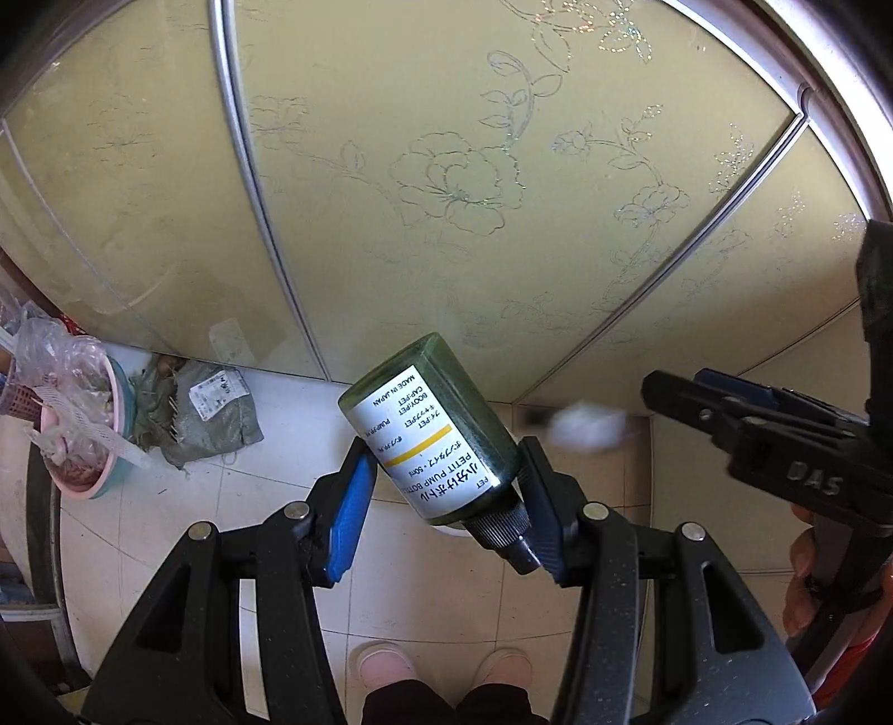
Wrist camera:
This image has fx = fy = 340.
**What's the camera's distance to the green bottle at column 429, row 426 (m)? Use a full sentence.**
From where the picture was taken, the green bottle at column 429, row 426 is about 0.089 m away.

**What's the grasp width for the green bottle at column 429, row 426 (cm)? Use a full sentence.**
The breadth of the green bottle at column 429, row 426 is about 3.6 cm.

